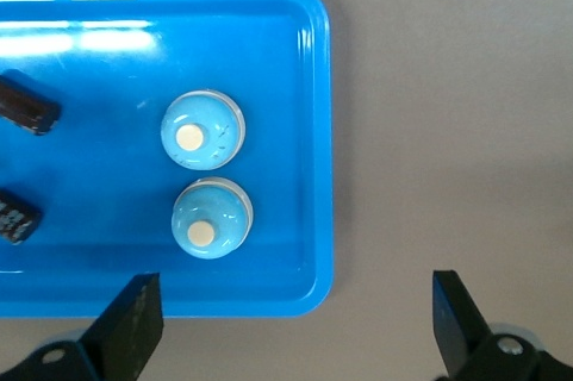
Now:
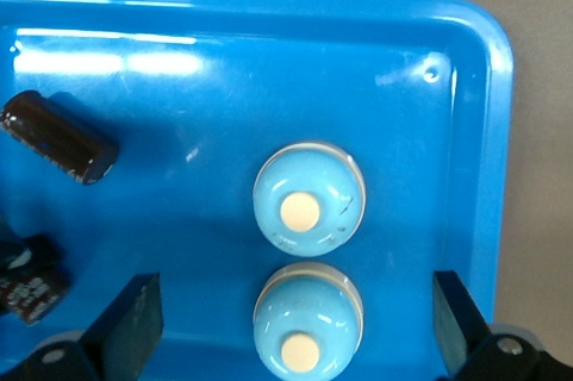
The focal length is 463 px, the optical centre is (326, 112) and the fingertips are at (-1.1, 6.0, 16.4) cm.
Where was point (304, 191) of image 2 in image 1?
[191, 123]
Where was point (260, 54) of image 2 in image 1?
[160, 29]
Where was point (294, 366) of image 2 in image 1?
[197, 242]
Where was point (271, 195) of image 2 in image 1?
[170, 129]
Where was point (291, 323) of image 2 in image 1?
[194, 215]
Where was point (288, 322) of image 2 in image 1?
[193, 214]
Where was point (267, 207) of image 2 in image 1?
[168, 137]
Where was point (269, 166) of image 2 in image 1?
[170, 109]
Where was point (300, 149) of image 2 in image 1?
[192, 95]
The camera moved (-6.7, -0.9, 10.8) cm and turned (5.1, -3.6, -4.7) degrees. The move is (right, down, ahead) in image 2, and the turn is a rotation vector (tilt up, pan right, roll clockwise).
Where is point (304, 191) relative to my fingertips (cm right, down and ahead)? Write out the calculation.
Same point in image 1: (191, 123)
Lens distortion: small
With the camera's turn undone = (191, 123) rotated by (-5.1, 3.6, 4.7) degrees = (219, 154)
Disparity in x = 219 - 304 = -85 px
Pixels from centre = 219 - 326 = -107 px
Depth = (focal length * move right - pixels from centre * move ahead) / disparity = (463 * (-6.7) - (-107) * 10.8) / (-85) = (-3102.1 - (-1155.6)) / (-85) = -1946.5 / (-85) = 22.9 cm
Right of the camera = (x - centre x) * depth / focal length = (304 - 326) * 22.9 / 463 = -1.1 cm
Down from the camera = (y - centre y) * depth / focal length = (191 - 112) * 22.9 / 463 = 3.9 cm
Offset = (right, down, depth) - fingertips = (-1.1, 3.9, 22.9) - (-1.1, 6.0, 16.4) = (0.0, -2.1, 6.5) cm
Is that point where the fingertips would close? no
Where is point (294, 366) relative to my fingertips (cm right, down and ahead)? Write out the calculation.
Same point in image 1: (197, 242)
Lens distortion: small
With the camera's turn undone = (197, 242) rotated by (-5.1, 3.6, 4.7) degrees = (213, 275)
Disparity in y = 275 - 366 = -91 px
Pixels from centre = 275 - 112 = 163 px
Depth = (focal length * move down - pixels from centre * move ahead) / disparity = (463 * (-0.9) - 163 * 10.8) / (-91) = (-416.7 - 1760.4) / (-91) = -2177.1 / (-91) = 23.9 cm
Right of the camera = (x - centre x) * depth / focal length = (294 - 326) * 23.9 / 463 = -1.7 cm
Down from the camera = (y - centre y) * depth / focal length = (366 - 112) * 23.9 / 463 = 13.1 cm
Offset = (right, down, depth) - fingertips = (-1.7, 13.1, 23.9) - (-1.1, 6.0, 16.4) = (-0.6, 7.1, 7.5) cm
Is that point where the fingertips would close? no
